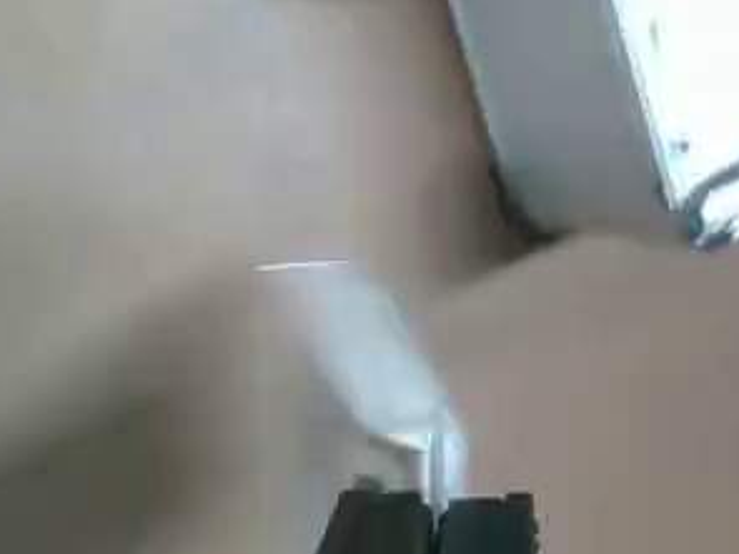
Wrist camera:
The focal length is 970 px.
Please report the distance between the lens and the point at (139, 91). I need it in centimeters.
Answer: 33.6 cm
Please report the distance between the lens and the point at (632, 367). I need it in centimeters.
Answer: 41.6 cm
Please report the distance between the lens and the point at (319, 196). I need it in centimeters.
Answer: 36.0 cm
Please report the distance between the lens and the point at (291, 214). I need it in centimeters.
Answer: 35.7 cm
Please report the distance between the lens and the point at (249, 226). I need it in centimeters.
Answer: 35.3 cm
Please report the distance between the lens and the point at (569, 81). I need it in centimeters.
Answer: 30.3 cm
